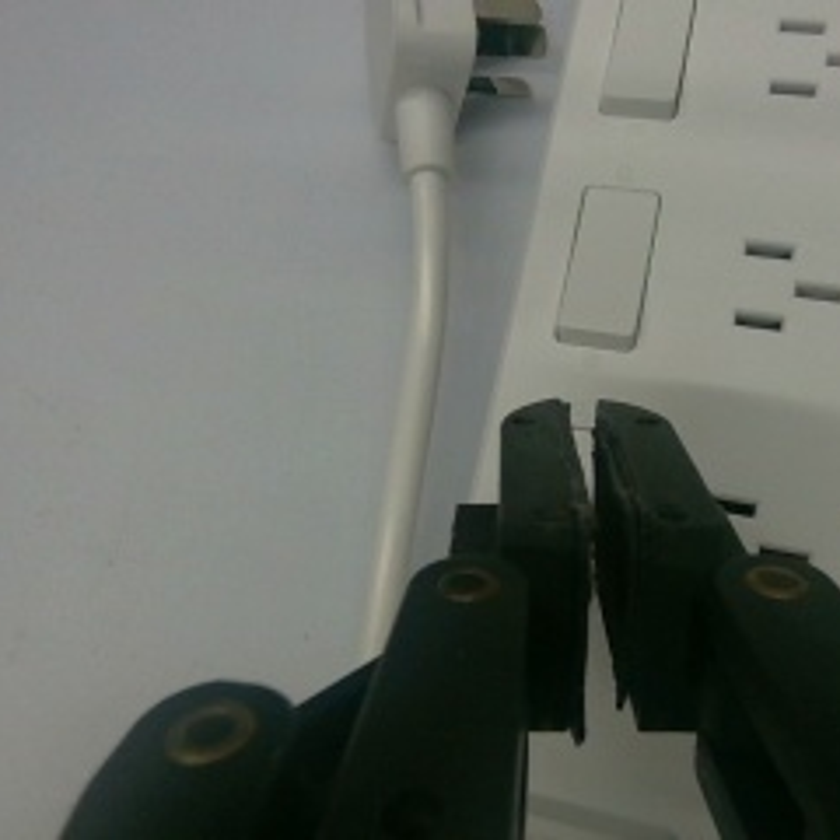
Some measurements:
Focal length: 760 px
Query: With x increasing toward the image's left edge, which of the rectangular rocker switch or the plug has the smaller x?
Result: the rectangular rocker switch
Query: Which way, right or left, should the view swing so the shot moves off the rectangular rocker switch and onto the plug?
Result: left
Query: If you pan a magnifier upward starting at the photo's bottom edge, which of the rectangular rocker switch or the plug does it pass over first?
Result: the rectangular rocker switch
